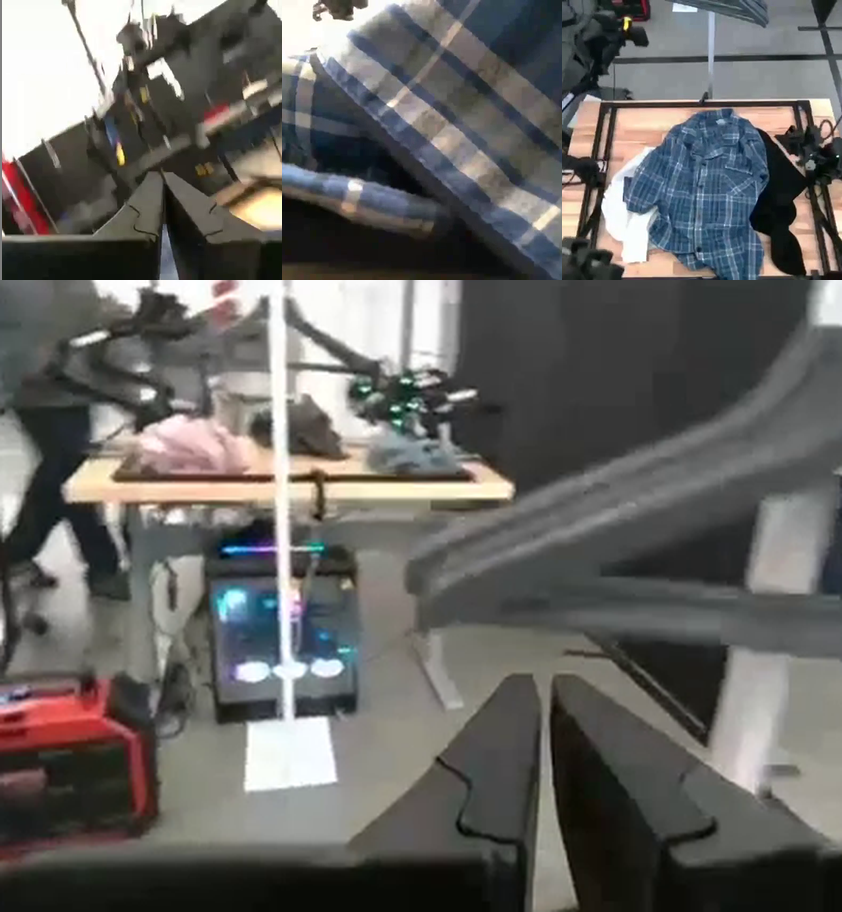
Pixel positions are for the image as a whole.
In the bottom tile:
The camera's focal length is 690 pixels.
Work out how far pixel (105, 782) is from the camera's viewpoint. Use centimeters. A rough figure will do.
164 centimeters
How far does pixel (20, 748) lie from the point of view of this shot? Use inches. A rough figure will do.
62 inches
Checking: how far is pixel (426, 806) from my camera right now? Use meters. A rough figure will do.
0.06 meters
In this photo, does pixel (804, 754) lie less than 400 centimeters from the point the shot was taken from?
yes
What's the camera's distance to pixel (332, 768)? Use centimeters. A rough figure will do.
200 centimeters
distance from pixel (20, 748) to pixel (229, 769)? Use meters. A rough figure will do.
0.56 meters
